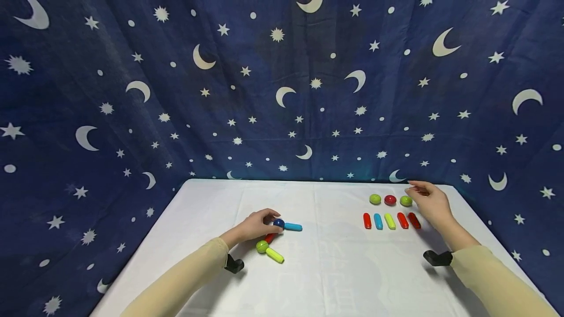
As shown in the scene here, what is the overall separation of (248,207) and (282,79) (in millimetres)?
465

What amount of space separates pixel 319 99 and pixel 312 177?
33.1 centimetres

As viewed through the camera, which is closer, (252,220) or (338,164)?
(252,220)

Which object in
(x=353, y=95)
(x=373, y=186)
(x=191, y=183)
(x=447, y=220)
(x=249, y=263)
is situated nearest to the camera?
(x=447, y=220)

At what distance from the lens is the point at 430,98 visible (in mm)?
597

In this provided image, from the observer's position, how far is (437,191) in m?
0.516

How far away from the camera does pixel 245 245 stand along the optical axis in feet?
1.896

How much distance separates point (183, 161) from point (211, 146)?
0.139 metres

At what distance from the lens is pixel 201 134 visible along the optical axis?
71.2 centimetres

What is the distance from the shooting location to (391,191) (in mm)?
714

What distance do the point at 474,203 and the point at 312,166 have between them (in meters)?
0.528

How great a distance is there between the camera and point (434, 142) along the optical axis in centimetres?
67.0

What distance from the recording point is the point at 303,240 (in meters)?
0.593

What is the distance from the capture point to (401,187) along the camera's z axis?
2.413ft

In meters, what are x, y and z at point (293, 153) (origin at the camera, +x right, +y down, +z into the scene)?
(0.046, -0.021, 0.741)

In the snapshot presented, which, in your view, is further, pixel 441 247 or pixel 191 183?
pixel 191 183

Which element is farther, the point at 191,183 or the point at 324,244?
the point at 191,183

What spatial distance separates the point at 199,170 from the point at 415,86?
0.801 m

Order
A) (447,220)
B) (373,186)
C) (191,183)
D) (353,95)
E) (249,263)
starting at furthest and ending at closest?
(191,183)
(373,186)
(353,95)
(249,263)
(447,220)

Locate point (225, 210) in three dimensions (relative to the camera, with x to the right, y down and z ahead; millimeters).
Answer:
(-187, 196, 702)

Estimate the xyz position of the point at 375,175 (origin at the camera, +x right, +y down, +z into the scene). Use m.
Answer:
(0.364, 0.070, 0.783)

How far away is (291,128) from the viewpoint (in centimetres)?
67.7

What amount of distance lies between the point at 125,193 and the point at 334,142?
65.2 centimetres
